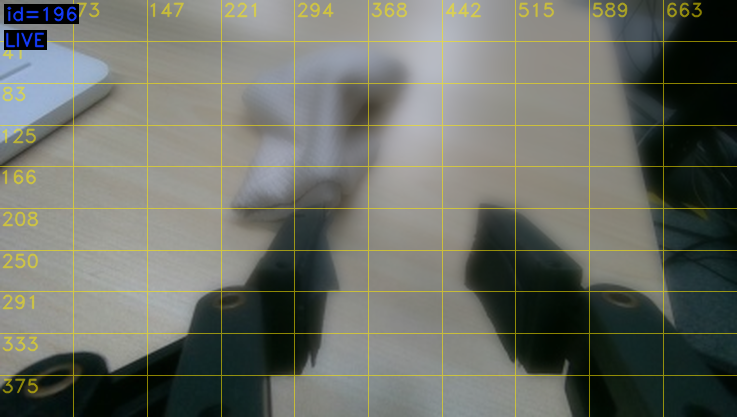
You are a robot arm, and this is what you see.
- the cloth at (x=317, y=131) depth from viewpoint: 17.1 cm
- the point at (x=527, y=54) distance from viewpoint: 32.4 cm
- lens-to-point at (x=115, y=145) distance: 20.3 cm
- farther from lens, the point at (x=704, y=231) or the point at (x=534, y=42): the point at (x=704, y=231)
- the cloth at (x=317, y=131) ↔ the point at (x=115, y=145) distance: 11.8 cm
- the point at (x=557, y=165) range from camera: 23.3 cm
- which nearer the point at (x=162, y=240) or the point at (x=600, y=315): the point at (x=600, y=315)
